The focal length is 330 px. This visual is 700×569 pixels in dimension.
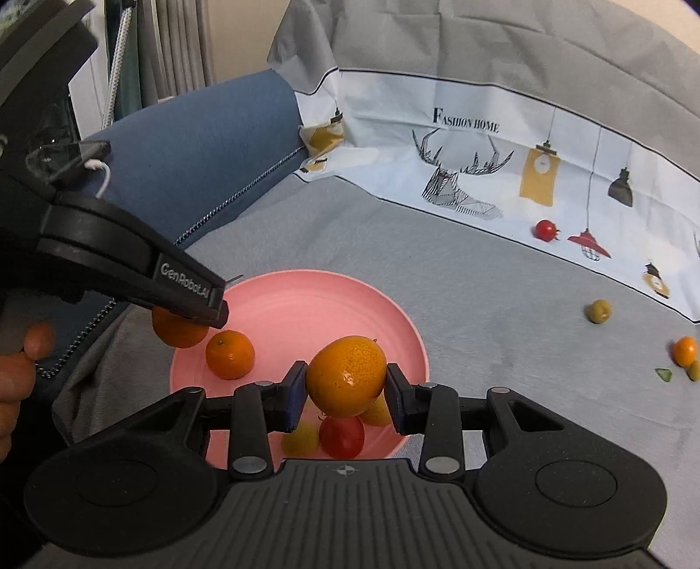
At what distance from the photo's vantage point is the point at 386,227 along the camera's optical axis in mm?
405

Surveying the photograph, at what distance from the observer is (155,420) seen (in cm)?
7.3

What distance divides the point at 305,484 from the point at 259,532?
14mm

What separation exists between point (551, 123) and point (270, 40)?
0.72 metres

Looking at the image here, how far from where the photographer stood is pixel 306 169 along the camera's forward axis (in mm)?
511

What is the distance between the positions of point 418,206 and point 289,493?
44.0cm

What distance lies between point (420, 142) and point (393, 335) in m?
0.41

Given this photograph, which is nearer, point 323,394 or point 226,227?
point 323,394

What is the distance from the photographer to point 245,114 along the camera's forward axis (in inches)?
15.27

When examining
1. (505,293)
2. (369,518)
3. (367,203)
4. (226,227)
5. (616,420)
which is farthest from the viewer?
(367,203)

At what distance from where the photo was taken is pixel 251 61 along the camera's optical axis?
733 millimetres

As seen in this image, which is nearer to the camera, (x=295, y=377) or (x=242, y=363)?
(x=295, y=377)

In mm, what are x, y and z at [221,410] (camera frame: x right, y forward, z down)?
(-38, 88, 35)

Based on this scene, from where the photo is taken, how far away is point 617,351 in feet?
0.87

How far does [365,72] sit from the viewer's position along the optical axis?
47.9cm

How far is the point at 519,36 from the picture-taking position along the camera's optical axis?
357 mm

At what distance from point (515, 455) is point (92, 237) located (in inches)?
4.63

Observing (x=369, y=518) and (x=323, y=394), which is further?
(x=323, y=394)

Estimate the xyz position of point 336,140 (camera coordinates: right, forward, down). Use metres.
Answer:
(-0.021, 0.540, -0.272)

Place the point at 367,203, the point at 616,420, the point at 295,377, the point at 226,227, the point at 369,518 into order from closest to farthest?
the point at 369,518 < the point at 295,377 < the point at 616,420 < the point at 226,227 < the point at 367,203

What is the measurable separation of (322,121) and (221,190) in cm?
21.7

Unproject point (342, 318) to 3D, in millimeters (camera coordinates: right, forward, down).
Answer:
(-5, 287, 22)

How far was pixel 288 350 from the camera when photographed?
0.27 metres
